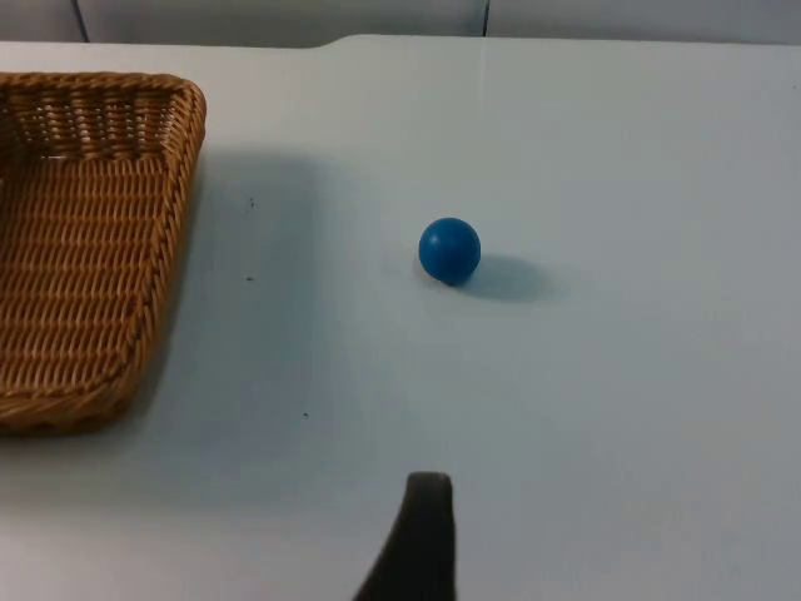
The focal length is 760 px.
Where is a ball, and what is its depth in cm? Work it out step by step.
Location: (449, 249)
Opposite edges: (449, 218), (449, 286)
Size in pixels = 286 - 218 = 68 px
True size ≈ 4.6 cm
Distance = focal length * true size / size in pixels = 760 * 4.6 / 68 = 51.4 cm
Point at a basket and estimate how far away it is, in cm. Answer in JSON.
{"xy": [174, 188], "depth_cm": 52.5}
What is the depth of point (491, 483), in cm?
43.3
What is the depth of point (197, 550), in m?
0.405
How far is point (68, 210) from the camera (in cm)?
56.1
